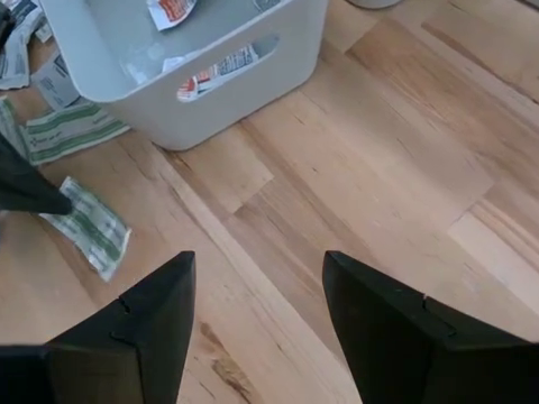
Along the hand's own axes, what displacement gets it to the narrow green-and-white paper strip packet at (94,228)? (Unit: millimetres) Shift 100 mm to the left, 45 mm down and 122 mm forward.
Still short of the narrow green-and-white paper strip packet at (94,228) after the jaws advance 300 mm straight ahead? No.
